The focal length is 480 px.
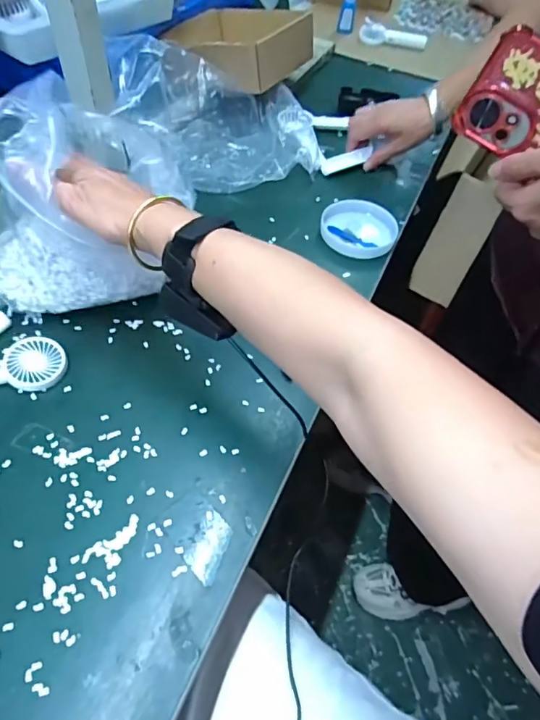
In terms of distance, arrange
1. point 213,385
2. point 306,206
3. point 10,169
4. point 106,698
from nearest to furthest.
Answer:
point 106,698, point 10,169, point 213,385, point 306,206

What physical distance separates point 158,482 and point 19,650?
15.2 cm

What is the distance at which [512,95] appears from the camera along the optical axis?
357 millimetres

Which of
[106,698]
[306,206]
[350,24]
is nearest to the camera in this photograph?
[106,698]

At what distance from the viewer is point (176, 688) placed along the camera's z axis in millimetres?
337

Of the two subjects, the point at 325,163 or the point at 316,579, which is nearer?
the point at 325,163

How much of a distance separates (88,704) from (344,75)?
1.066 metres

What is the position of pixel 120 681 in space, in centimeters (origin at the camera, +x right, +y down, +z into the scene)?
(-10.6, 22.8, 33.8)

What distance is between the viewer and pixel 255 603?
0.471m

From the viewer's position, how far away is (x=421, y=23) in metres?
1.134

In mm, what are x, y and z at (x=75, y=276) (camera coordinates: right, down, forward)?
(-204, -88, 500)

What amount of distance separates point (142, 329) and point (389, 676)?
933 millimetres

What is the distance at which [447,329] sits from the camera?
797 mm

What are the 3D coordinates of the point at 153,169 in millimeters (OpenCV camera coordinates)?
(-123, -200, 501)

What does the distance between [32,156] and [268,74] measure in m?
0.476

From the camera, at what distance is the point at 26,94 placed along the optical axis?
0.417 meters

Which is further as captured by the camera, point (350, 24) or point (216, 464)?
point (350, 24)

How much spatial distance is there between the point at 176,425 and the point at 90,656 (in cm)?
19.4

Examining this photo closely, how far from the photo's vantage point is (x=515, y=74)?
0.346 metres

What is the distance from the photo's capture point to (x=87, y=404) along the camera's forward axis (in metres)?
0.464

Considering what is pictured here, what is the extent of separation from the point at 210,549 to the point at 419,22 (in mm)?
1281

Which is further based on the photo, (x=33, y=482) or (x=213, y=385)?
(x=213, y=385)

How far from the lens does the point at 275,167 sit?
2.245ft
